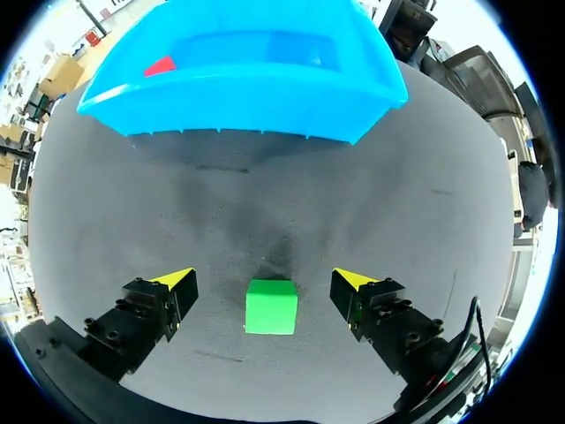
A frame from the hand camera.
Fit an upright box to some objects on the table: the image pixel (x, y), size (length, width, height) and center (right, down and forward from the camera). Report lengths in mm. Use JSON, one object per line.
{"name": "green cube", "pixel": [271, 305], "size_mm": [31, 29, 28], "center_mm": [-6, 59, 109]}

